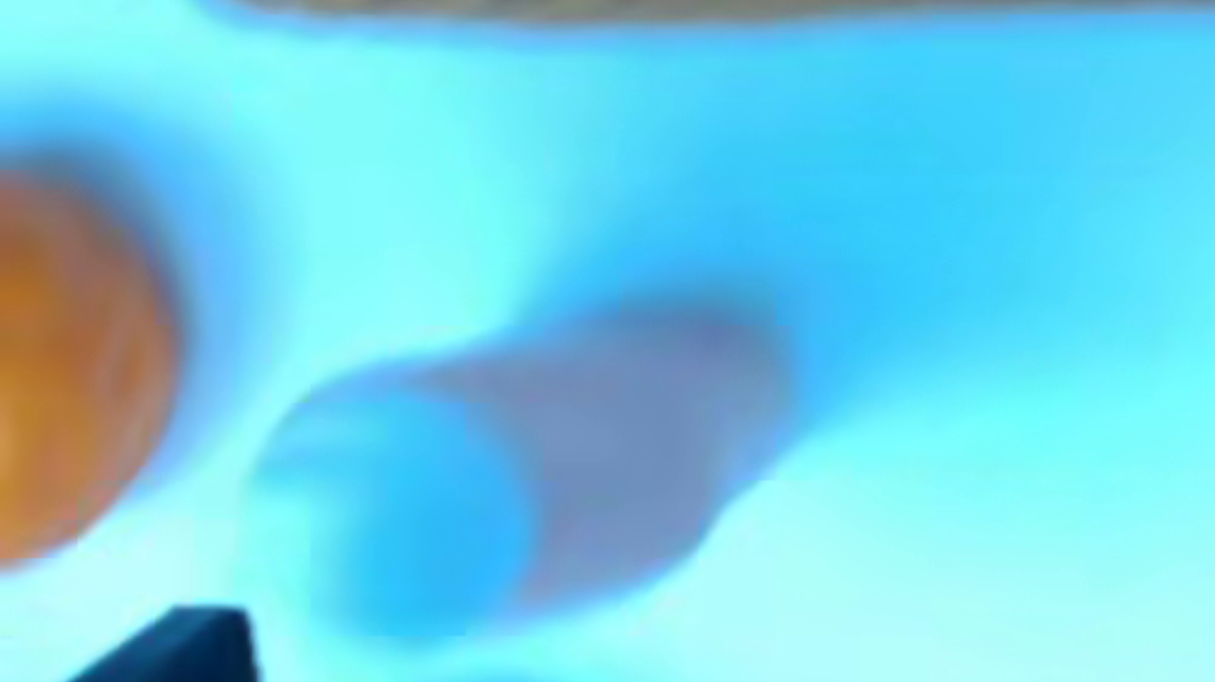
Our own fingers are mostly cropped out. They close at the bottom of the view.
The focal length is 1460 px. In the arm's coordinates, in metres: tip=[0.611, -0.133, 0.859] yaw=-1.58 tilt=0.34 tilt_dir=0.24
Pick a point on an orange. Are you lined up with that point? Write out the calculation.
Orange: pixel (88, 341)
Spot straight below the gripper: (863, 431)
Error right in the image ≈ -0.125 m
Error up in the image ≈ 0.017 m
Image right, in the arm's axes = (cos(yaw), sin(yaw)) = (cos(-1.58), sin(-1.58)) = (-0.009, -1.000)
Image up, in the arm's axes = (-sin(yaw), cos(yaw)) = (1.000, -0.009)
Move = error right * image right + error up * image up = -0.125 * (-0.009, -1.000) + 0.017 * (1.000, -0.009) = (0.018, 0.125) m
Goal = tip + move = (0.611, -0.133) + (0.018, 0.125) = (0.629, -0.008) m
Length of the move = sqrt(0.018^2 + 0.125^2) = 0.126 m
Lined up (within 0.02 m)? 0.126 >= 0.02, so no
